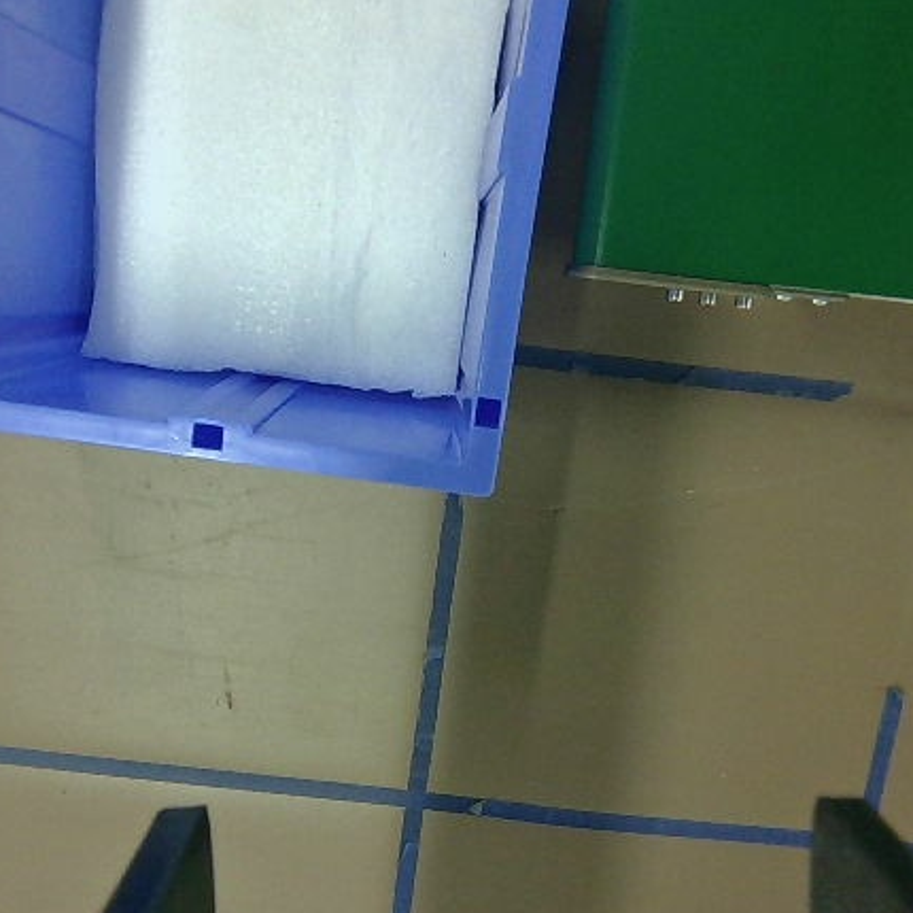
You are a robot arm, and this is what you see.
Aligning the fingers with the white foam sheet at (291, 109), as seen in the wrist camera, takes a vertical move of 18.5 cm up.
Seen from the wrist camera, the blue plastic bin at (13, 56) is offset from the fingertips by 15.8 cm to the left.
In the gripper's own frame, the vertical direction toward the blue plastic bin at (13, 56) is up.
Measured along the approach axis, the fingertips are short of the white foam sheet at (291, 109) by 27.8 cm.
